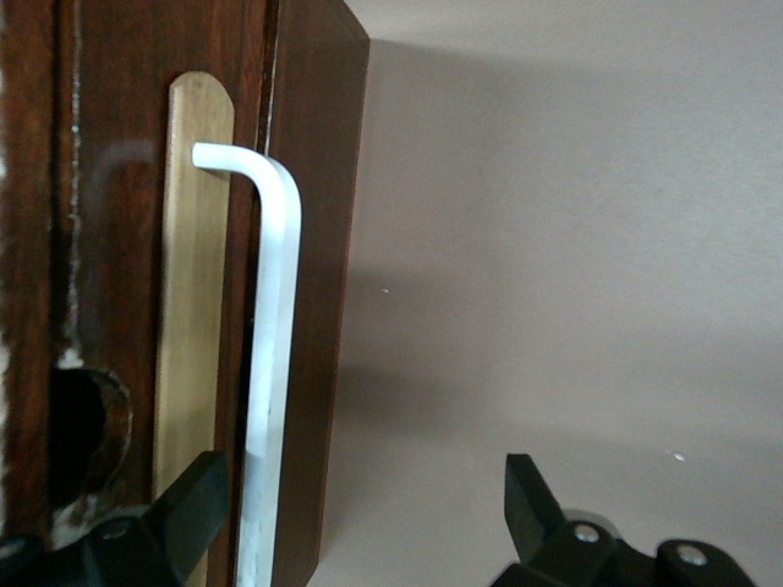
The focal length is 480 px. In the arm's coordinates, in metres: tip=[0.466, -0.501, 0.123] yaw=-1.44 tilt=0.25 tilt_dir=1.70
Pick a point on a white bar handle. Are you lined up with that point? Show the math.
White bar handle: pixel (275, 332)
Going straight down, the gripper lands at: (431, 381)
Offset right in the image ≈ -0.019 m
Offset up in the image ≈ 0.055 m
Image right, in the arm's axes = (cos(yaw), sin(yaw)) = (cos(-1.44), sin(-1.44)) = (0.130, -0.991)
Image up, in the arm's axes = (-sin(yaw), cos(yaw)) = (0.991, 0.130)
Move = offset right × image right + offset up × image up = -0.019 × (0.130, -0.991) + 0.055 × (0.991, 0.130) = (0.052, 0.026) m
Target = tip + move = (0.466, -0.501) + (0.052, 0.026) = (0.518, -0.475) m
Length of the move = √(0.052² + 0.026²) = 0.058 m
Lined up (within 0.02 m)? 0.058 ≥ 0.02, so no
